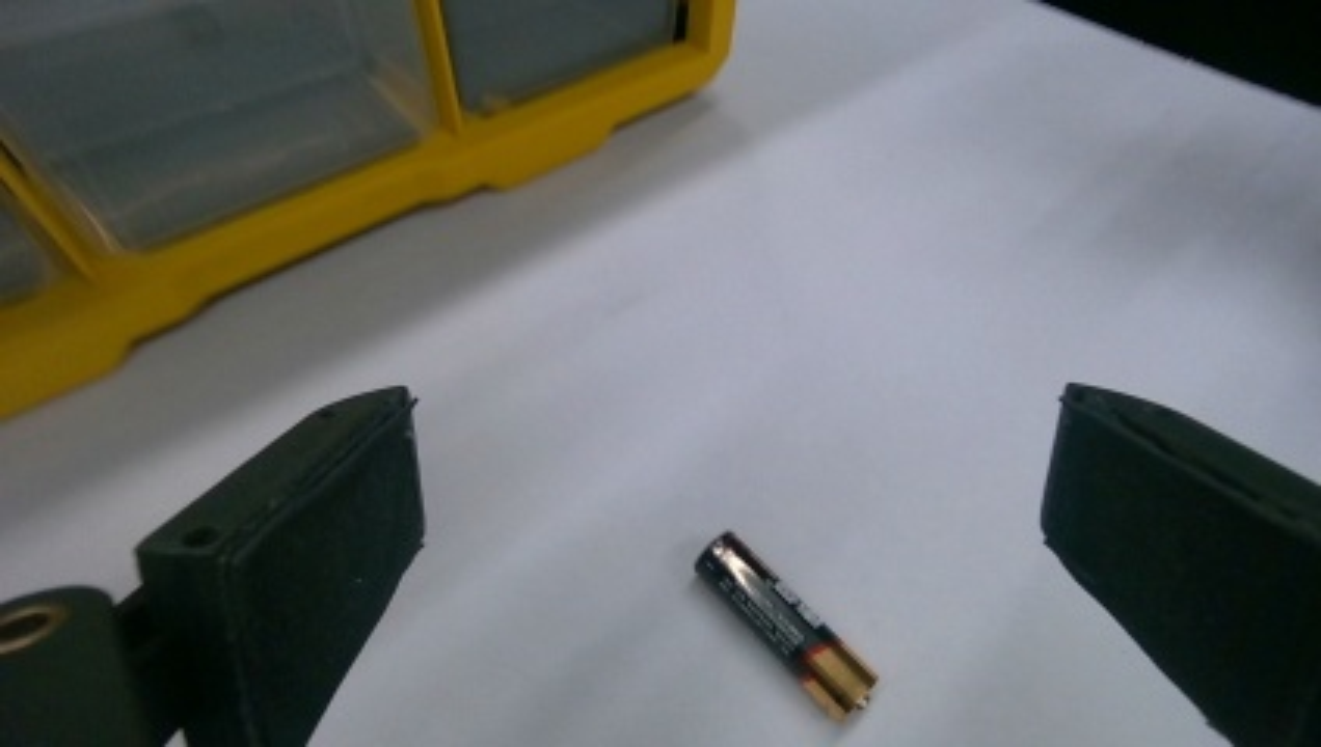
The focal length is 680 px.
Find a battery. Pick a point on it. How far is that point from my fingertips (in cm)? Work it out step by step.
Where the fingertips would meet: at (718, 418), depth: about 11.4 cm
Battery: at (836, 676), depth: about 15.3 cm
Ahead = object depth - fingertip depth = 15.3 - 11.4 = 3.9 cm
Right of the fingertips: about 3.0 cm
Down from the fingertips: about 6.2 cm
Total distance = sqrt(ahead^2 + right^2 + down^2) = sqrt(3.9^2 + 3.0^2 + 6.2^2) = 7.9 cm
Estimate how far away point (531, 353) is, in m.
0.219
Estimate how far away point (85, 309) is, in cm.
19.0
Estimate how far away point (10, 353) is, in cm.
18.2
